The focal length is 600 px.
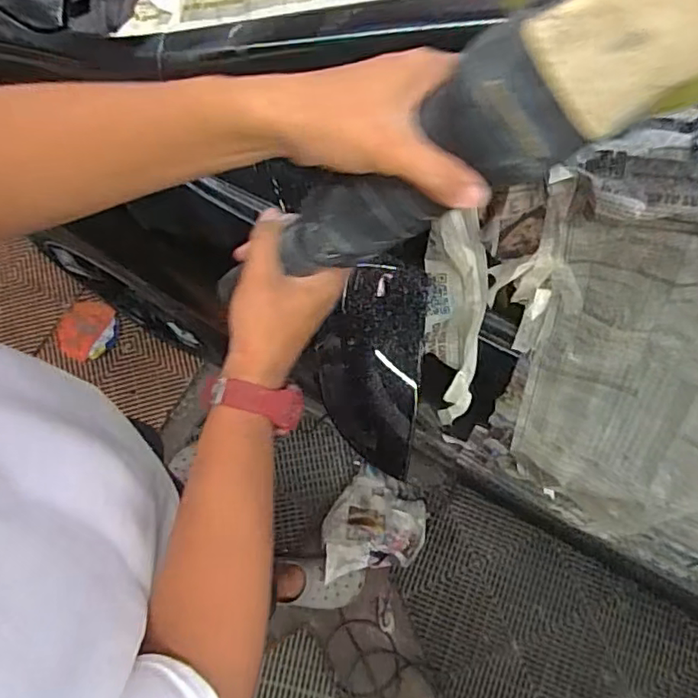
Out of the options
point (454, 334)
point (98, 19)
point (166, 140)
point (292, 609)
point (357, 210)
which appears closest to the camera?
point (166, 140)

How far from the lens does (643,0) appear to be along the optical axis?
0.267 meters

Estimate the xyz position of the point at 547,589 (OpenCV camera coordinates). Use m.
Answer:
(0.485, 0.585, 1.458)

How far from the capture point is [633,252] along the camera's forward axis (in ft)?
1.581

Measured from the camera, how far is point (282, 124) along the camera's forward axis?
0.354 meters

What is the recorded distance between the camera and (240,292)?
1.504 ft

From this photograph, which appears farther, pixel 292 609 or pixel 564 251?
pixel 292 609

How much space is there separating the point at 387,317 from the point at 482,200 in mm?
183

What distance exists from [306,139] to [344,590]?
1276 mm

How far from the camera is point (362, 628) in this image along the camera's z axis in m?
1.432

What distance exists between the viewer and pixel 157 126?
0.356 metres

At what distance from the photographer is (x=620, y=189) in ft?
1.426

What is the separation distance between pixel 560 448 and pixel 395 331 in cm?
28.1

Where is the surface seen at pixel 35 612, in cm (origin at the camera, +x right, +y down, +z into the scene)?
(-15.5, 13.0, 29.6)

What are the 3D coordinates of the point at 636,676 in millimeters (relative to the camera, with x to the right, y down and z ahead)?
(676, 769, 1406)

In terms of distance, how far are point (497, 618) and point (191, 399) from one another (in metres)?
0.942

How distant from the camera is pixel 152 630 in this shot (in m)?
0.399

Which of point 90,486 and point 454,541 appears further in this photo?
point 454,541

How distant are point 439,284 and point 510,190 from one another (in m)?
0.123

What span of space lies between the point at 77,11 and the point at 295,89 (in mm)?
567

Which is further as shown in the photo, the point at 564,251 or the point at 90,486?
the point at 564,251

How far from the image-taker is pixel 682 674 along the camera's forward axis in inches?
55.17

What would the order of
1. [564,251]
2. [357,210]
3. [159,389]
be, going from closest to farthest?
1. [357,210]
2. [564,251]
3. [159,389]
